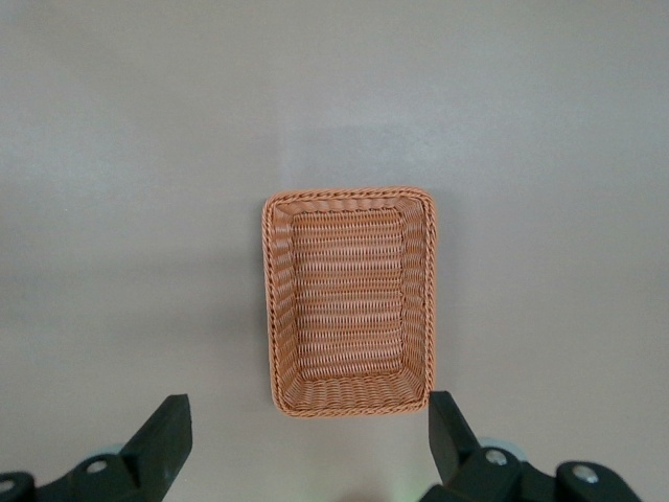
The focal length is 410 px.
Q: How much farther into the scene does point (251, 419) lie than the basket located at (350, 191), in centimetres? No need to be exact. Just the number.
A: 11
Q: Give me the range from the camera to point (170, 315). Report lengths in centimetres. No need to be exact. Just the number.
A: 65
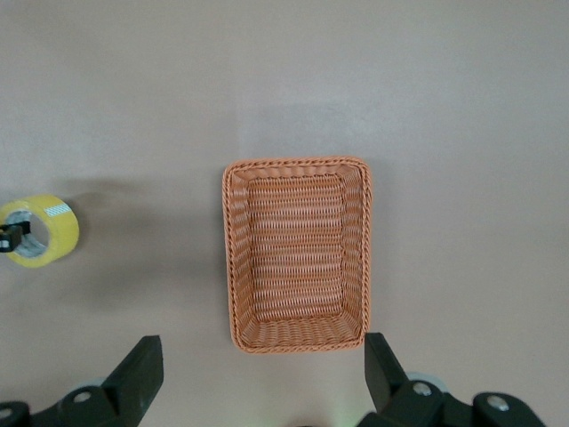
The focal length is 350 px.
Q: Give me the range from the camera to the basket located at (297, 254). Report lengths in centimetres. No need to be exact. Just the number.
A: 64
